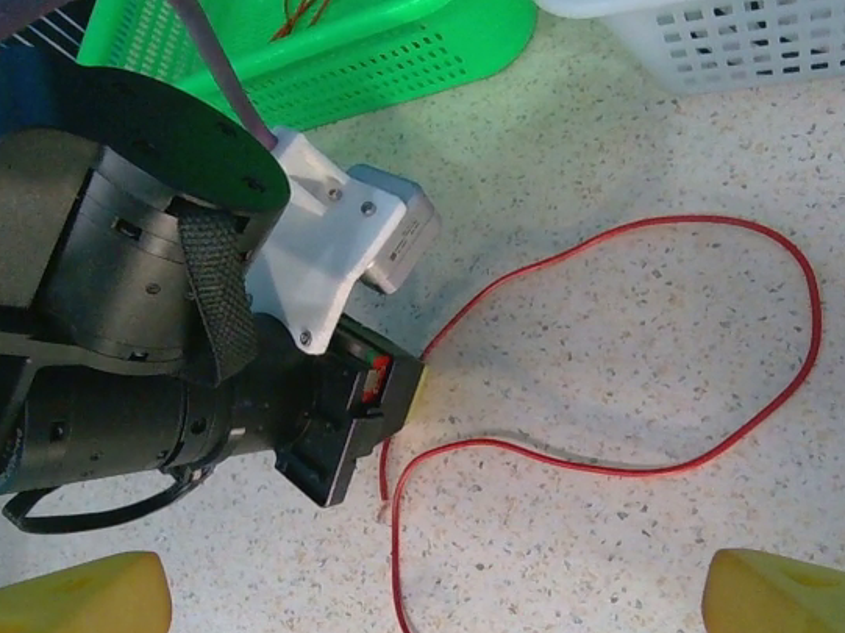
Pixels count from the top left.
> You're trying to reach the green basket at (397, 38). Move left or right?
left
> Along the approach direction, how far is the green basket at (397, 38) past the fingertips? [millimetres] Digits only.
304
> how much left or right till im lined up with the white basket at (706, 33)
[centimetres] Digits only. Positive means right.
+11.0
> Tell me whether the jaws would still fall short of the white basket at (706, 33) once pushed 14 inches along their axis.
No.
